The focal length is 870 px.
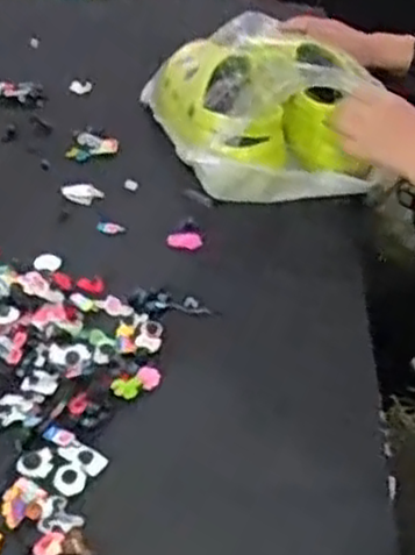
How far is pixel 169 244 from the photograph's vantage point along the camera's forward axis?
945 millimetres

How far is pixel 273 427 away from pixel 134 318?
165mm

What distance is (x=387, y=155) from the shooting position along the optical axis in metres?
0.898

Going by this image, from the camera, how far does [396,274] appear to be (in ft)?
3.462

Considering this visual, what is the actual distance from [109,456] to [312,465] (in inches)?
6.98

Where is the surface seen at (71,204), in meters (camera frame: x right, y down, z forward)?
(-0.153, -0.083, 0.990)

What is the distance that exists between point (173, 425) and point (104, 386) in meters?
0.068

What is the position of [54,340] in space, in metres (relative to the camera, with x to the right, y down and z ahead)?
(-0.137, 0.055, 0.794)

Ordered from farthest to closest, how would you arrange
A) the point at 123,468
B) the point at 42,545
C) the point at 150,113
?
the point at 150,113, the point at 123,468, the point at 42,545

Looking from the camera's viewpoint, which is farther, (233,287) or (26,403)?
(233,287)

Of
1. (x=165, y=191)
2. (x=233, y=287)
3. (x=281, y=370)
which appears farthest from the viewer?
(x=165, y=191)

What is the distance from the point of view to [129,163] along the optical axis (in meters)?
1.079

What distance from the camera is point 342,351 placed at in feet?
2.831

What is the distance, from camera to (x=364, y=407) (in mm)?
809

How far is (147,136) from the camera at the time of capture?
44.79 inches

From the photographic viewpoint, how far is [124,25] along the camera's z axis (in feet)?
4.620

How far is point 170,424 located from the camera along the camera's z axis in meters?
0.753

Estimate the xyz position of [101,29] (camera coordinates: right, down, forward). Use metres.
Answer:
(-0.171, -0.401, 1.399)

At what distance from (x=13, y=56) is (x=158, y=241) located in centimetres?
59.5

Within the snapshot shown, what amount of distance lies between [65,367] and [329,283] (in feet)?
1.048

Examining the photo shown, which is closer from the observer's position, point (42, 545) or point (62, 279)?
point (42, 545)

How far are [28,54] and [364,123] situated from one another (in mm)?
675

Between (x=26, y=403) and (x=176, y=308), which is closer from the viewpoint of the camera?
(x=26, y=403)
